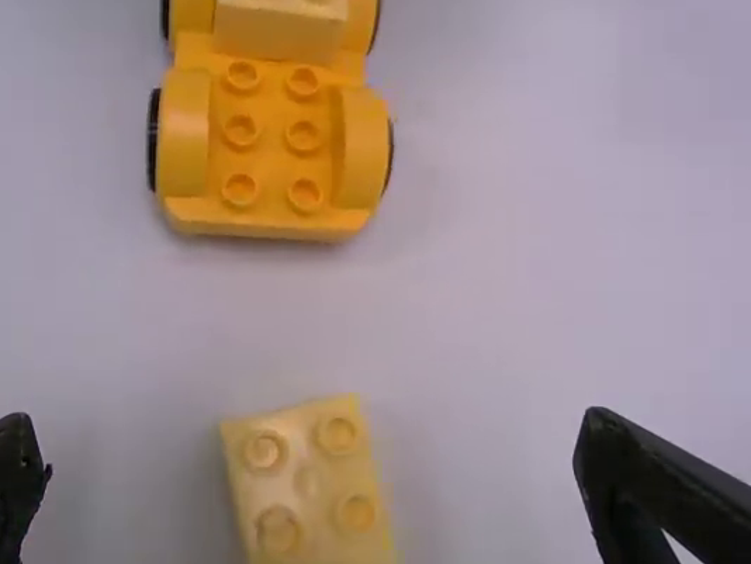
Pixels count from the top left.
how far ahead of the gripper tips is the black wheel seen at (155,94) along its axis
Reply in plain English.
0.063 m in the pointing direction.
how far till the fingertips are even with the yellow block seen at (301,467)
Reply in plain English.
I'd say 0.016 m.
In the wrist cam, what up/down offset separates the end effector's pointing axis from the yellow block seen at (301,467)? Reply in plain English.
A correction of 0.023 m down.
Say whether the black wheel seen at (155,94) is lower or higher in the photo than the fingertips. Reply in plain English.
The black wheel seen at (155,94) is higher in the photo.
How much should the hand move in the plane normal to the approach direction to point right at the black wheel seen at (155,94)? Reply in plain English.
It's 0.037 m to the left and 0.047 m up in the gripper's frame.
